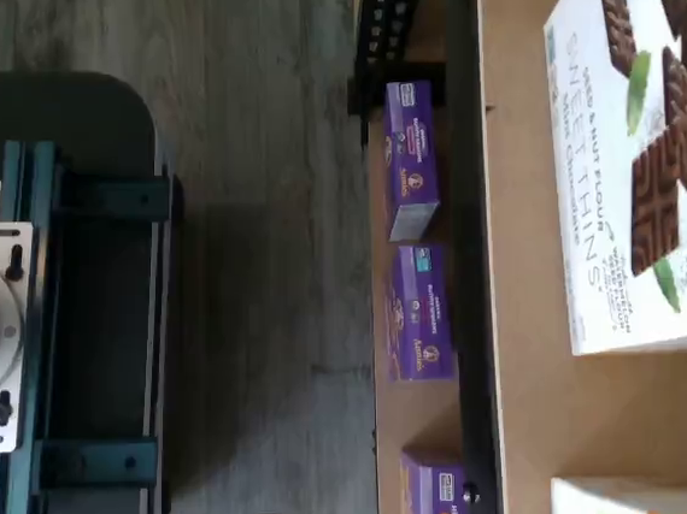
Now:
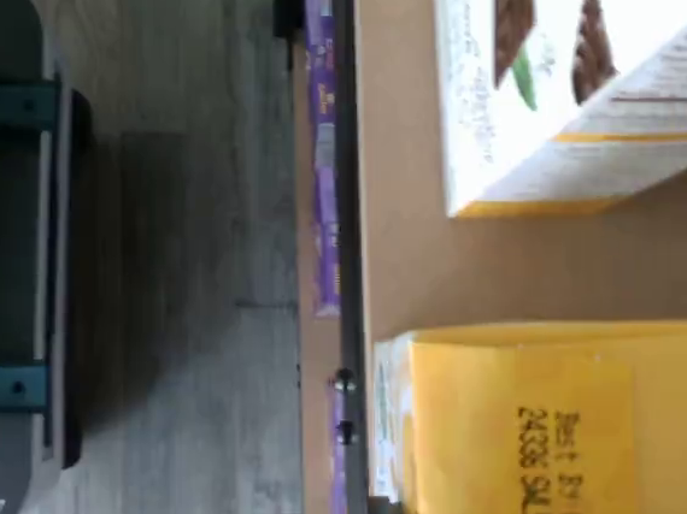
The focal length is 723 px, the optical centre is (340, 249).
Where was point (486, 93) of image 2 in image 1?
[621, 273]
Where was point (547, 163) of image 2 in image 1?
[683, 343]
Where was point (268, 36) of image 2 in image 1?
[343, 114]
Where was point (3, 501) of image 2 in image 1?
out of view
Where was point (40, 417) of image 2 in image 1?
[145, 490]
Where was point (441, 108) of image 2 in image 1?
[565, 260]
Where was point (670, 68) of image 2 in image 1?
out of view
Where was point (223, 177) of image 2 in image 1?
[301, 247]
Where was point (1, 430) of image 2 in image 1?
[113, 500]
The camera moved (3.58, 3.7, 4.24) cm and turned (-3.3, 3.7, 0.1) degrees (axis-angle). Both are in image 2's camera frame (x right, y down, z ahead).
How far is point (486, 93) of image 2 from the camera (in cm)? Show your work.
Match in image 1: (621, 273)
Lens distortion: small
Without the rotation = (621, 273) rotated by (3.3, -3.7, -0.1) degrees = (568, 231)
Shift in y = 231 − 93 = 138 px
Pixels from centre = 231 − 249 = -18 px
Depth = (focal length × move down − pixels from centre × move ahead) ÷ shift = (723 × 3.7 − (-18) × 4.24) ÷ 138 = (2675.1 − (-76.32)) ÷ 138 = 2751.42 ÷ 138 = 19.9 cm
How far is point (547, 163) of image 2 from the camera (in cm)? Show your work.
Match in image 1: (683, 343)
Lens distortion: small
Without the rotation = (683, 343) rotated by (3.3, -3.7, -0.1) degrees = (626, 298)
Shift in y = 298 − 163 = 135 px
Pixels from centre = 298 − 249 = 49 px
Depth = (focal length × move down − pixels from centre × move ahead) ÷ shift = (723 × 3.7 − 49 × 4.24) ÷ 135 = (2675.1 − 207.76) ÷ 135 = 2467.34 ÷ 135 = 18.3 cm
